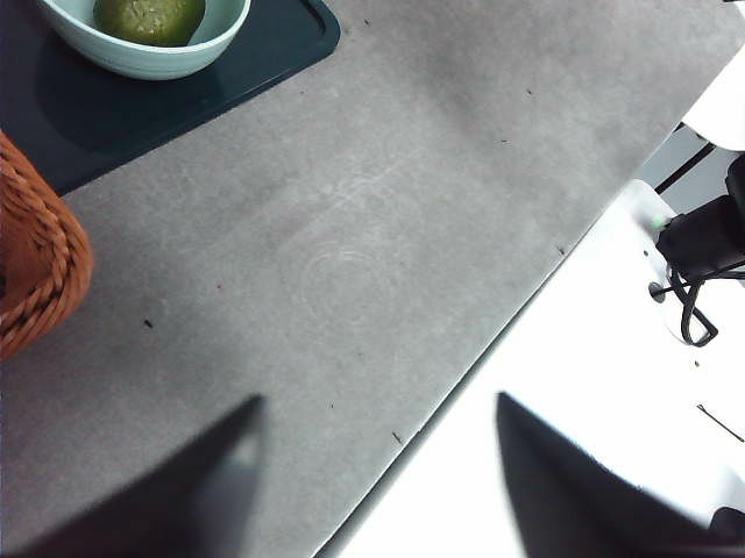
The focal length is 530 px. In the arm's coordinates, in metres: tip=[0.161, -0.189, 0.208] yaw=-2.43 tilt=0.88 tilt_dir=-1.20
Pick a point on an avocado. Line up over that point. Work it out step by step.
Avocado: pixel (146, 22)
Going straight down, the gripper lands at: (251, 480)
Offset right in the picture ≈ -0.094 m
Offset up in the picture ≈ 0.243 m
Picture right, in the arm's axes = (cos(yaw), sin(yaw)) = (cos(-2.43), sin(-2.43)) = (-0.757, -0.653)
Picture up, in the arm's axes = (-sin(yaw), cos(yaw)) = (0.653, -0.757)
Move = offset right * picture right + offset up * picture up = -0.094 * (-0.757, -0.653) + 0.243 * (0.653, -0.757) = (0.230, -0.123) m
Target = tip + move = (0.161, -0.189) + (0.230, -0.123) = (0.391, -0.312) m
Distance to move = sqrt(0.230^2 + (-0.123)^2) = 0.261 m
Lined up before the move (within 0.02 m)? 0.261 >= 0.02, so no
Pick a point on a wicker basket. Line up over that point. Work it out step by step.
Wicker basket: pixel (44, 247)
Going straight down, the gripper lands at: (251, 480)
Offset right in the picture ≈ -0.106 m
Offset up in the picture ≈ 0.085 m
Picture right, in the arm's axes = (cos(yaw), sin(yaw)) = (cos(-2.43), sin(-2.43)) = (-0.757, -0.653)
Picture up, in the arm's axes = (-sin(yaw), cos(yaw)) = (0.653, -0.757)
Move = offset right * picture right + offset up * picture up = -0.106 * (-0.757, -0.653) + 0.085 * (0.653, -0.757) = (0.136, 0.005) m
Target = tip + move = (0.161, -0.189) + (0.136, 0.005) = (0.297, -0.184) m
Distance to move = sqrt(0.136^2 + 0.005^2) = 0.136 m
Lined up before the move (within 0.02 m)? 0.136 >= 0.02, so no
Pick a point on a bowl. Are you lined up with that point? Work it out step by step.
Bowl: pixel (128, 58)
Going straight down, the gripper lands at: (251, 480)
Offset right in the picture ≈ -0.098 m
Offset up in the picture ≈ 0.213 m
Picture right, in the arm's axes = (cos(yaw), sin(yaw)) = (cos(-2.43), sin(-2.43)) = (-0.757, -0.653)
Picture up, in the arm's axes = (-sin(yaw), cos(yaw)) = (0.653, -0.757)
Move = offset right * picture right + offset up * picture up = -0.098 * (-0.757, -0.653) + 0.213 * (0.653, -0.757) = (0.213, -0.097) m
Target = tip + move = (0.161, -0.189) + (0.213, -0.097) = (0.374, -0.286) m
Distance to move = sqrt(0.213^2 + (-0.097)^2) = 0.234 m
Lined up (within 0.02 m)? 0.234 >= 0.02, so no
